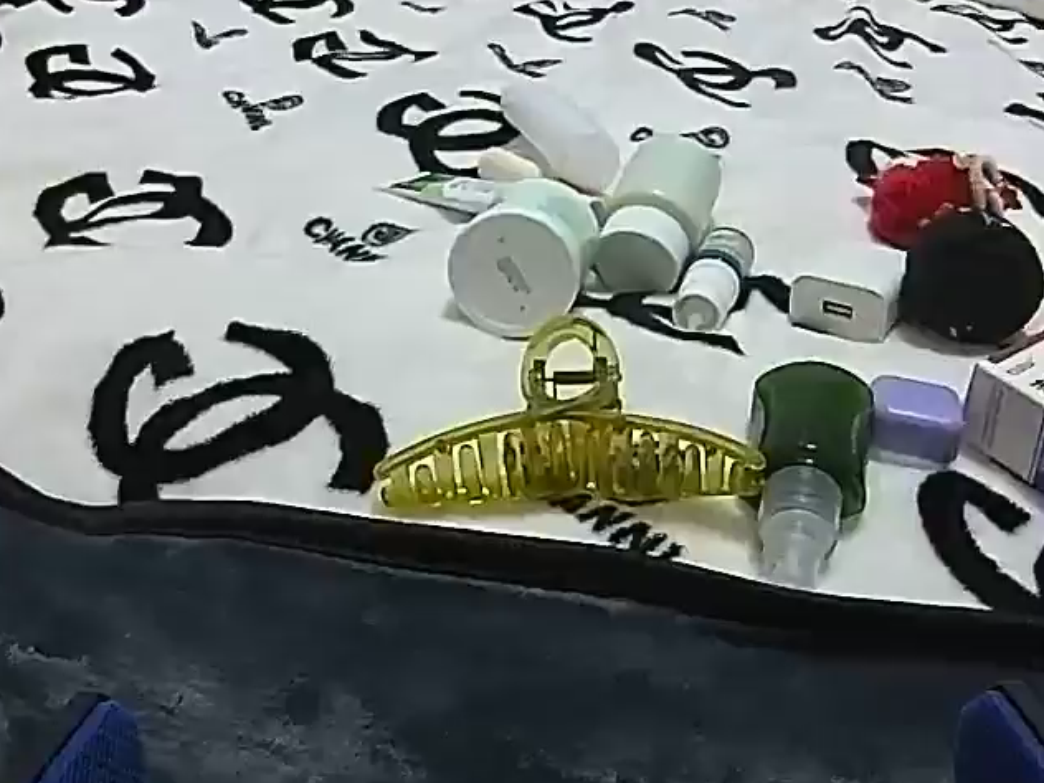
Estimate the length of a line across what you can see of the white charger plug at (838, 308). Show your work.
Physical span ≈ 4.3 cm
Edge pixels: (788, 299), (894, 319)
Span in pixels = √((894 − 788)² + (319 − 299)²) = 108 px
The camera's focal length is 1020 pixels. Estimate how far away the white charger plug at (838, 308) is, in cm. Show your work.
Depth = focal length × physical span ÷ span in pixels = 1020 × 4.3 ÷ 108 = 40.6 cm
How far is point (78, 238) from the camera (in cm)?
41.9
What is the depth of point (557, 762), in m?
0.228
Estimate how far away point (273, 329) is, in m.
0.357
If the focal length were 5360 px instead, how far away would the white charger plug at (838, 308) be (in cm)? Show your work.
Depth = focal length × physical span ÷ span in pixels = 5360 × 4.3 ÷ 108 = 213.4 cm
